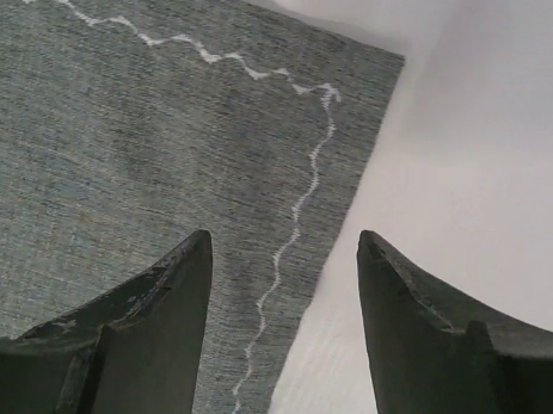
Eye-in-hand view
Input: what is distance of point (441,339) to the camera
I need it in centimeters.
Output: ~7.1 cm
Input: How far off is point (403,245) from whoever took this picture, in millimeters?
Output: ~187 mm
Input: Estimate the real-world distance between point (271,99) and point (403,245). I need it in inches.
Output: ~3.1 in
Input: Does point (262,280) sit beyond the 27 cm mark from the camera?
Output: no
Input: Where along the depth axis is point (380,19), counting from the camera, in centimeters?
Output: ~15.3 cm
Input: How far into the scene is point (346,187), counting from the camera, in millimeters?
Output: ~178 mm
